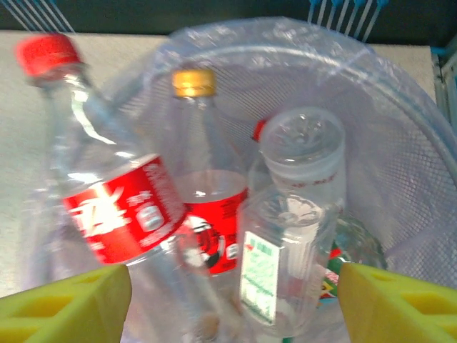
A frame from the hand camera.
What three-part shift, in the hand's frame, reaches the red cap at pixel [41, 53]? left by 10.1 cm; up by 6.5 cm; forward by 9.1 cm
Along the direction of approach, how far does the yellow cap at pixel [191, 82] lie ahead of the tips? 13.6 cm
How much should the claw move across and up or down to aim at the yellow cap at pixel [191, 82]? left by 2.9 cm; up by 4.3 cm
